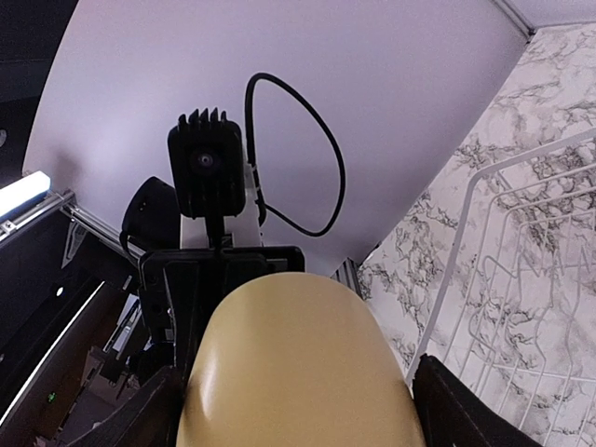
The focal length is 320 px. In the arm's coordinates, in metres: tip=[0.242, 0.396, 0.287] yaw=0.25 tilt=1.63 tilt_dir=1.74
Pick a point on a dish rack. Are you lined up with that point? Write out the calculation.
Dish rack: at (512, 325)
Spot straight below the gripper: (294, 383)
Offset right in the image ≈ 0.038 m
Offset up in the image ≈ 0.157 m
Image right, in the arm's axes = (cos(yaw), sin(yaw)) = (cos(0.25), sin(0.25)) = (0.969, 0.247)
Image up, in the arm's axes = (-sin(yaw), cos(yaw)) = (-0.247, 0.969)
Move = offset right × image right + offset up × image up = 0.038 × (0.969, 0.247) + 0.157 × (-0.247, 0.969) = (-0.002, 0.162) m
Goal = tip + move = (0.242, 0.396) + (-0.002, 0.162) = (0.240, 0.558) m
Length of the move = √((-0.002)² + 0.162²) = 0.162 m
Lined up (within 0.02 m)? 0.162 ≥ 0.02, so no
